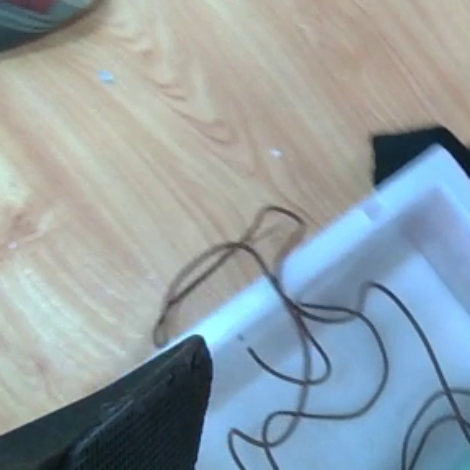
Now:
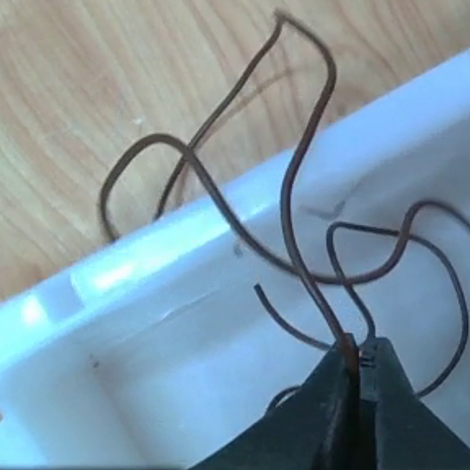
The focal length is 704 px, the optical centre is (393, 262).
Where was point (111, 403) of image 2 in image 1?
hidden
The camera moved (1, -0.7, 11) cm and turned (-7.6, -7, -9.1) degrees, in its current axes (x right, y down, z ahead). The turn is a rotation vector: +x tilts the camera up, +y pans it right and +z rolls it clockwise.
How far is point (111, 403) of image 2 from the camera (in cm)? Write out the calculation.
Same point in image 1: hidden, so can't triangulate
Depth ≈ 19.9 cm
